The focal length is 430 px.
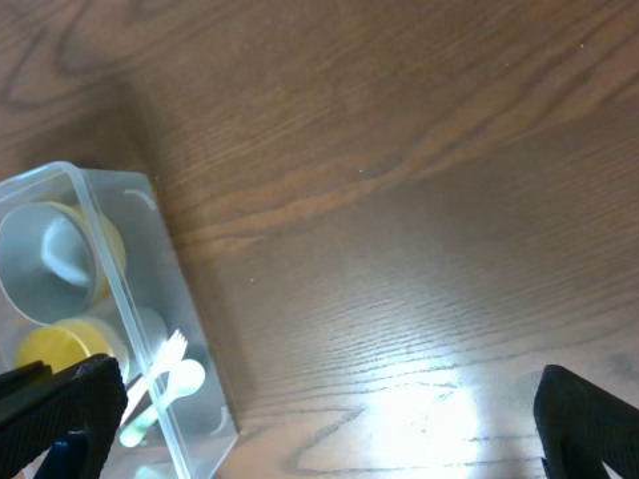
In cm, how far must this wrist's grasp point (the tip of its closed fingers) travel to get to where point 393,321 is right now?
29.1

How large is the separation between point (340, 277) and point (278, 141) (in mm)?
132

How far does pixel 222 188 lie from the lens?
1.335ft

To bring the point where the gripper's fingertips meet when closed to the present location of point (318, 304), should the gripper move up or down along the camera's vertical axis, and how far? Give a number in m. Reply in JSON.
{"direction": "down", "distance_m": 0.025}

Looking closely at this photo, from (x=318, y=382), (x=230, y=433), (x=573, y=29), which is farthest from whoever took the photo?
(x=230, y=433)

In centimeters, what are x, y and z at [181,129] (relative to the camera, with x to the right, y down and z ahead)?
(-13.1, -10.4, 41.1)

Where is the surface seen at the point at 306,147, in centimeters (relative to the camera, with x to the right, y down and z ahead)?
(-1.1, -8.0, 37.5)

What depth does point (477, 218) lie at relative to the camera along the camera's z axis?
0.342 meters

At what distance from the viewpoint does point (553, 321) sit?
336 mm

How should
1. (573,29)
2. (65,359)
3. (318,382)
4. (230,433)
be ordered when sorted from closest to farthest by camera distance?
(573,29), (65,359), (318,382), (230,433)

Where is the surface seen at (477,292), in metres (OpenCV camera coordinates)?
(0.129, 0.043, 0.351)

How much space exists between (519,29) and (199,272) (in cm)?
34.6

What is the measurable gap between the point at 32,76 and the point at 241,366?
1.238 feet

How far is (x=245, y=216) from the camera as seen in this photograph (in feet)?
1.328

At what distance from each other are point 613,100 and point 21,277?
21.50 inches

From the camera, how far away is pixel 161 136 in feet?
1.374

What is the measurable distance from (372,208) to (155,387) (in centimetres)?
22.9

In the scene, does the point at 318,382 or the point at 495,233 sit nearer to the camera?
the point at 495,233

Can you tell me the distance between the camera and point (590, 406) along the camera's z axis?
0.072m

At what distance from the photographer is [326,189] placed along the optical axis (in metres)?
0.376

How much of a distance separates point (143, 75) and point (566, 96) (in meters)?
0.369

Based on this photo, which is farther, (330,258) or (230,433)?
(230,433)

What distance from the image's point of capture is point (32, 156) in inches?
18.66

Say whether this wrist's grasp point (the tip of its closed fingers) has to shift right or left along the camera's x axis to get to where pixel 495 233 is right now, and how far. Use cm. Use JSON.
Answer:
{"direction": "right", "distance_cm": 13.9}

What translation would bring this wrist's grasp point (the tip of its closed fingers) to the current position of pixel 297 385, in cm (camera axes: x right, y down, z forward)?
(-2.2, 10.6, 32.1)

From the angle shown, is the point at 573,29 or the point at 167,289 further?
the point at 167,289

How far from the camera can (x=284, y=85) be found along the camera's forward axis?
37.3cm
